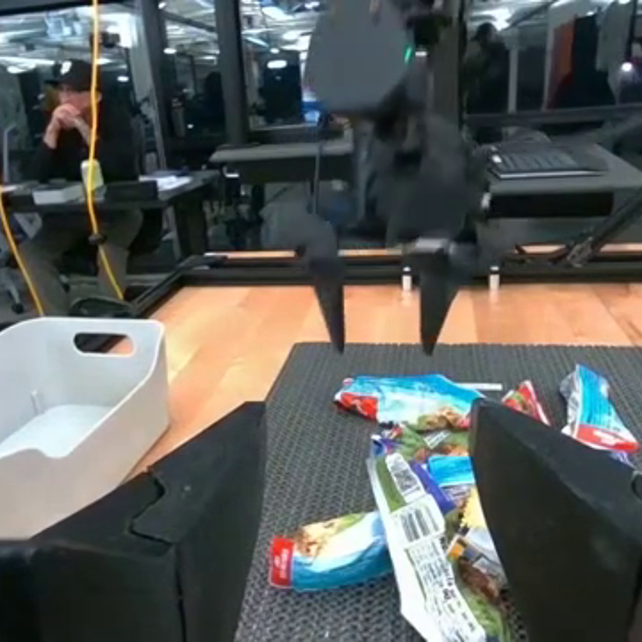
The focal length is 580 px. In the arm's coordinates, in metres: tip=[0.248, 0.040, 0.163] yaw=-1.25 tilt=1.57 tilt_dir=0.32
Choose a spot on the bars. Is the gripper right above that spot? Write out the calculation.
Bars: pixel (446, 466)
Going straight down, the gripper lands: below the image
Gap right in the image ~ 0.067 m
Gap up in the image ~ 0.209 m
Image right, in the arm's axes = (cos(yaw), sin(yaw)) = (cos(-1.25), sin(-1.25)) = (0.315, -0.949)
Image up, in the arm's axes = (-sin(yaw), cos(yaw)) = (0.949, 0.315)
Move = gap right * image right + gap up * image up = 0.067 * (0.315, -0.949) + 0.209 * (0.949, 0.315) = (0.219, 0.002) m
Target = tip + move = (0.248, 0.040) + (0.219, 0.002) = (0.467, 0.042) m
Distance to move = sqrt(0.219**2 + 0.002**2) = 0.219 m
Lined up (within 0.02 m)? 0.219 >= 0.02, so no
